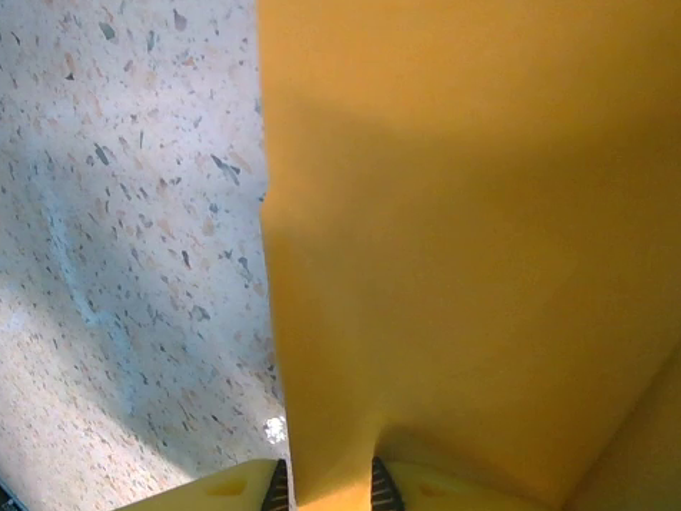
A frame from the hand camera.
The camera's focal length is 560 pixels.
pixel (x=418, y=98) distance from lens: 6.1 cm
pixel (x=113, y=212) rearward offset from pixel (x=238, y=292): 2.0 cm
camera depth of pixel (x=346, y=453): 9.1 cm
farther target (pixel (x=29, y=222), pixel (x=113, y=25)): pixel (x=29, y=222)
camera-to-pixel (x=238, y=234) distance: 9.4 cm
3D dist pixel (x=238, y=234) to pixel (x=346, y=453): 4.1 cm
